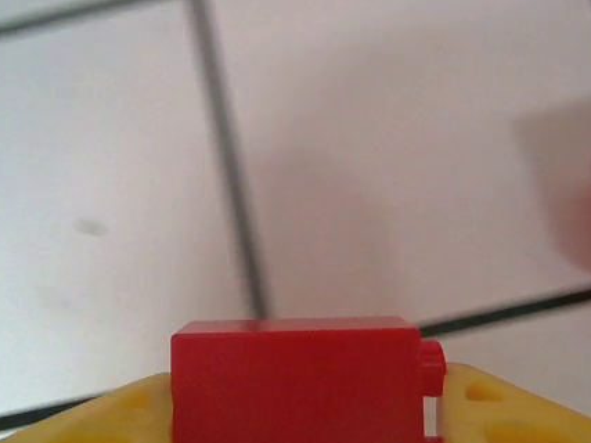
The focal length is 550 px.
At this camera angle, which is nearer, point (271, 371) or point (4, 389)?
point (271, 371)

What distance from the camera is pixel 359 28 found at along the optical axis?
0.138m

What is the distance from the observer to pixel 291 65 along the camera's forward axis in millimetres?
137

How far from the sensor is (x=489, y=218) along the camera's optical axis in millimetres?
129

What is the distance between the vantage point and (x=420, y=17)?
5.40 inches

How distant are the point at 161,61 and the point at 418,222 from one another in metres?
0.077

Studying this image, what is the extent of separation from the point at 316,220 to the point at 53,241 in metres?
0.065

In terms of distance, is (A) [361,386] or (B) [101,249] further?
(B) [101,249]

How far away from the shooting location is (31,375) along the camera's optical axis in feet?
0.429

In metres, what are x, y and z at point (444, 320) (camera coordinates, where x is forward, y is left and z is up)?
(0.126, -0.034, -0.023)

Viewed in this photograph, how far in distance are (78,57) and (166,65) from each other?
24 mm

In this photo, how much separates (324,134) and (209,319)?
5.2 centimetres

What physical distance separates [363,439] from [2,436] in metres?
0.094

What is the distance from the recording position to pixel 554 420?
0.238 feet

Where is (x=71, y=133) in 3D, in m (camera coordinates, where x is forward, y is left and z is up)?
(0.139, 0.057, 0.023)

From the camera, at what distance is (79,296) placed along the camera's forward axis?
0.435 ft

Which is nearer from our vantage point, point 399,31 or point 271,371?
point 271,371

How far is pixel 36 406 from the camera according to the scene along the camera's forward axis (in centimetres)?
13.0

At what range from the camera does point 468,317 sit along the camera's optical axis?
126mm

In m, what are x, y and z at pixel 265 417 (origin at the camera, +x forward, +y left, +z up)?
(0.081, 0.004, -0.029)

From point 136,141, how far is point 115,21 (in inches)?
1.34
